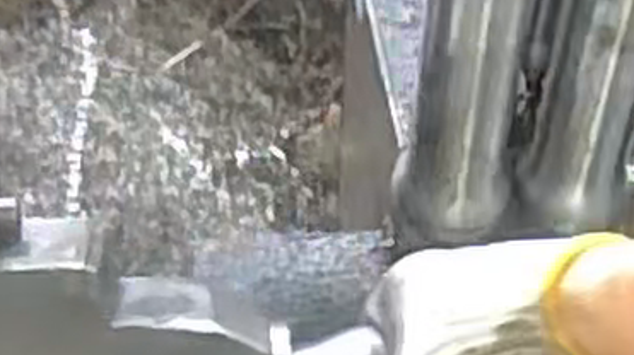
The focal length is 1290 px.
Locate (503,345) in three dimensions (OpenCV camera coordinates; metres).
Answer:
(0.056, 0.051, 0.391)

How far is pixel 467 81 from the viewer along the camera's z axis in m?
0.578

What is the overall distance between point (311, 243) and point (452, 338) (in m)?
0.305

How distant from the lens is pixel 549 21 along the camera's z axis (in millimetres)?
576

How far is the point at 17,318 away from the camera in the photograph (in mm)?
449

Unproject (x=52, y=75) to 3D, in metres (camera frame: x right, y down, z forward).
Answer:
(-0.254, -0.097, 1.231)

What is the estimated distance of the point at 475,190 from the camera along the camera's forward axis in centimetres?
63.2

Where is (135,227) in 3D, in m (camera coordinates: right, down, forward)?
(-0.160, 0.044, 1.136)

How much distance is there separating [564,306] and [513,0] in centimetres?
20.9

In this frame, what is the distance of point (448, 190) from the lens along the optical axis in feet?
2.038

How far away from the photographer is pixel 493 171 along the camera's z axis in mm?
628

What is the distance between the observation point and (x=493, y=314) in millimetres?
389

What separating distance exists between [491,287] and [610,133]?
0.742 ft

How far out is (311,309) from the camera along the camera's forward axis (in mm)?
674

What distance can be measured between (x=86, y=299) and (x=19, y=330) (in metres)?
0.026

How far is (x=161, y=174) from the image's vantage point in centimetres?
114.8

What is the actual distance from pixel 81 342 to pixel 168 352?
3.0 cm
